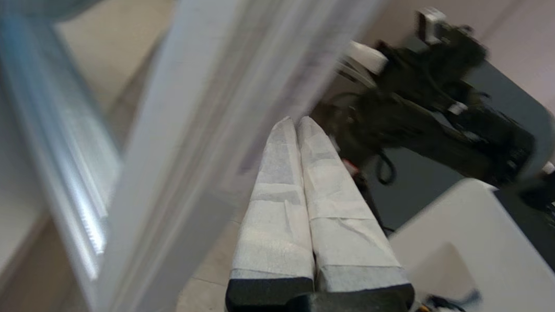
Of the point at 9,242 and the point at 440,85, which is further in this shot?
the point at 440,85

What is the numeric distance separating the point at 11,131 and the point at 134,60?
0.228 metres

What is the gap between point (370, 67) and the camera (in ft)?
1.765

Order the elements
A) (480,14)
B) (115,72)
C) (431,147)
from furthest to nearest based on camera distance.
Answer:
(480,14) > (431,147) > (115,72)

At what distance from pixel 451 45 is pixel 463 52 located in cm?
2.3

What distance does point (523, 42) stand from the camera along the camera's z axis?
1704 mm

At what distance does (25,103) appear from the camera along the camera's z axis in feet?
1.058

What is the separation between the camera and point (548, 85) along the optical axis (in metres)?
1.859

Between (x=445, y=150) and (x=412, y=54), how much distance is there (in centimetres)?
19.9

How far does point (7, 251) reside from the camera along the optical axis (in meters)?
0.256

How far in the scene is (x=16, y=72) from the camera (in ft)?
1.112

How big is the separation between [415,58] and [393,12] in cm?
121.6

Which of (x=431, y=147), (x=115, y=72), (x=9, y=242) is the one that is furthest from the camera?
(x=431, y=147)

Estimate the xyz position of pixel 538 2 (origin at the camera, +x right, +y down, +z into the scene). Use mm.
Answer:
(1207, -711, 1592)

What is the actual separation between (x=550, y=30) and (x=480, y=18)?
370 mm

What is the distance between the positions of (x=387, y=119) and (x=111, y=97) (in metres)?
0.416

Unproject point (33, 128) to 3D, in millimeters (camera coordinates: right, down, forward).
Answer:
(-226, -25, 306)

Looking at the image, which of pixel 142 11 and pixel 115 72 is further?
pixel 142 11

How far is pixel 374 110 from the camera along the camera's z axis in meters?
0.571

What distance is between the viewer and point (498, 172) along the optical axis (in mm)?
692

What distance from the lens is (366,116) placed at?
0.583 metres

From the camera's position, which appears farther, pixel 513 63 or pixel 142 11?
pixel 513 63

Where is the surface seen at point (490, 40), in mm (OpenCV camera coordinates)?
(1040, -567, 1678)
